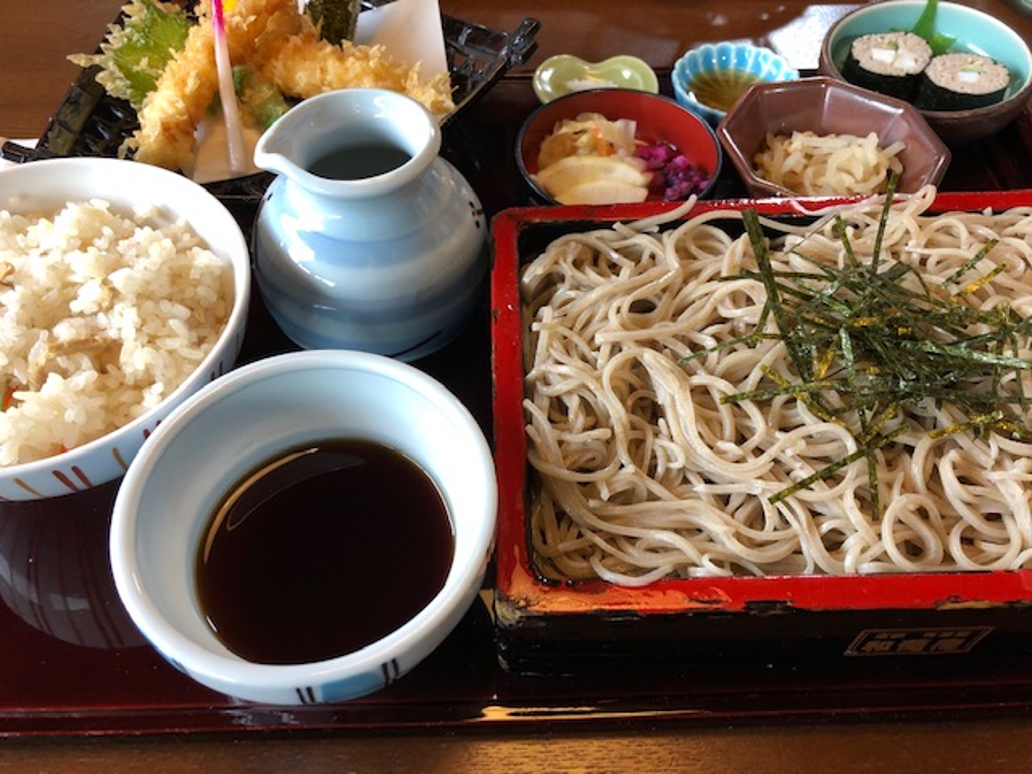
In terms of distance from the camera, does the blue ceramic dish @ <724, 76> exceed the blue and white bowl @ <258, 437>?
Yes.
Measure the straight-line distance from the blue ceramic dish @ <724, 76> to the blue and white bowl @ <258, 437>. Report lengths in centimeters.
26.7
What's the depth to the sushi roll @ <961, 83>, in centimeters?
45.4
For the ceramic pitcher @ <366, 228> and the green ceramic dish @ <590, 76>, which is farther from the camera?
green ceramic dish
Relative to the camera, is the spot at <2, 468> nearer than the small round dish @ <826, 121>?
Yes.
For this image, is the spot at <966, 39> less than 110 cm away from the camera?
Yes.
